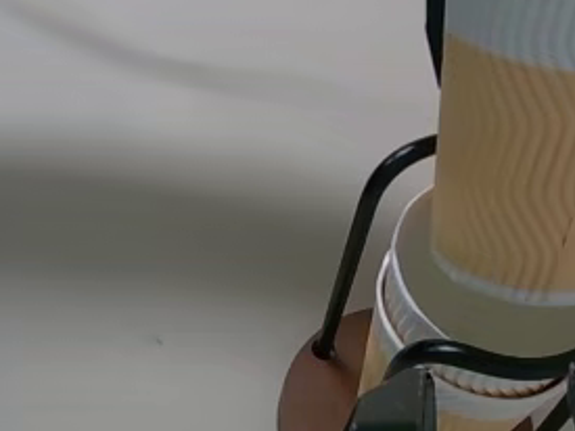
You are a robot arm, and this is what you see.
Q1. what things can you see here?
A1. paper cups, a black wire holder, a pale surface

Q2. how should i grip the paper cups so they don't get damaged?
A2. hold them gently around the sides so they don't get crushed.

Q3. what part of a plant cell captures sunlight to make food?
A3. the chloroplast

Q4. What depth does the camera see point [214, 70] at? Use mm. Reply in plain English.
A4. 426 mm from the camera.

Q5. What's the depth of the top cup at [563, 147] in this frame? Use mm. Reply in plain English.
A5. It's 189 mm away.

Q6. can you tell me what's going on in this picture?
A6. some tan and white paper cups are stacked inside a black wire holder with a round brown base, sitting on a pale surface.

